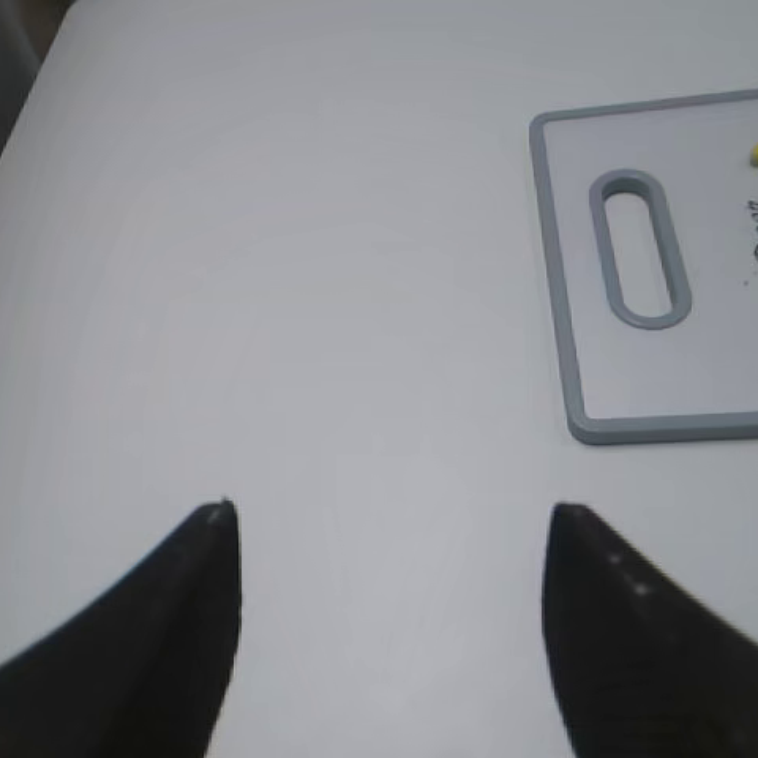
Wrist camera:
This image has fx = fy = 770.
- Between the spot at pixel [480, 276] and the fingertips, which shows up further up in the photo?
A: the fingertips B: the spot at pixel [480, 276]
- B
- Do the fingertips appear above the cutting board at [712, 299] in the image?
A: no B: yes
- A
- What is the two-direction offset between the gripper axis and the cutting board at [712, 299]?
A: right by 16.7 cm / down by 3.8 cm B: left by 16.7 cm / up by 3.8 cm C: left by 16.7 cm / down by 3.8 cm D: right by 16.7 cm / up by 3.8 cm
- A
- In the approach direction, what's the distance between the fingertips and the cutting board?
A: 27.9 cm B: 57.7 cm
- A
